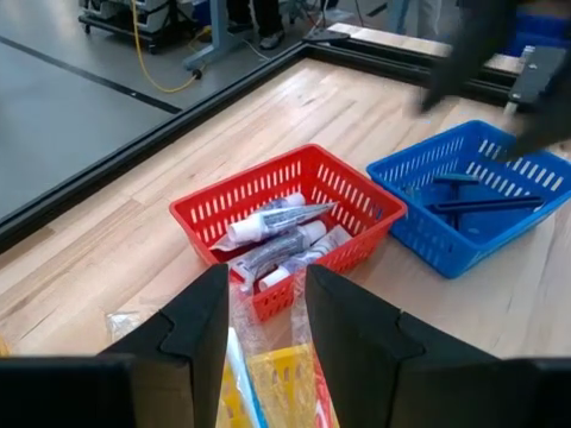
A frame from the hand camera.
- The blue basket at x=459, y=152 sits on which side of the fingers, left or right?
- right
- how should u move the fingers to reach the yellow basket at x=282, y=375 (side, height, depth)
Measure in centimetres.
- 1.5 centimeters right, 9.1 centimeters down, 6.4 centimeters forward
- So is the red basket at x=306, y=171 left of the fingers, or right of them?
- right
- Which way, and how far, should the hand shift sideways to be centered on the white toothpaste tube at x=284, y=269? Measure in centimetres.
- 2.7 centimeters right
